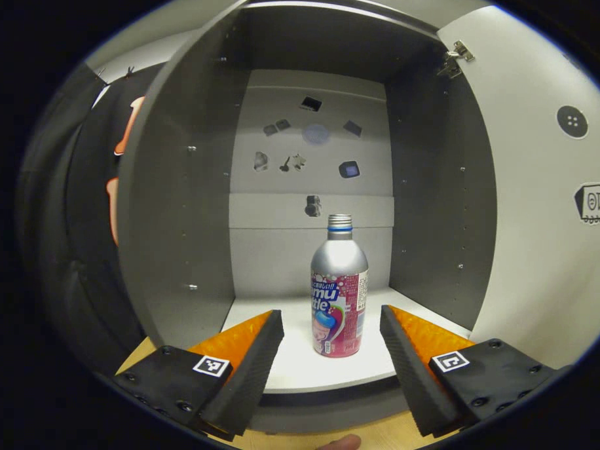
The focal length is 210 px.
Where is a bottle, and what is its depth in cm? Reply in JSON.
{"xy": [338, 262], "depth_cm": 19.9}
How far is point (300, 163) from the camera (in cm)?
43.8
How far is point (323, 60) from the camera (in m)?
0.367
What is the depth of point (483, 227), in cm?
23.0
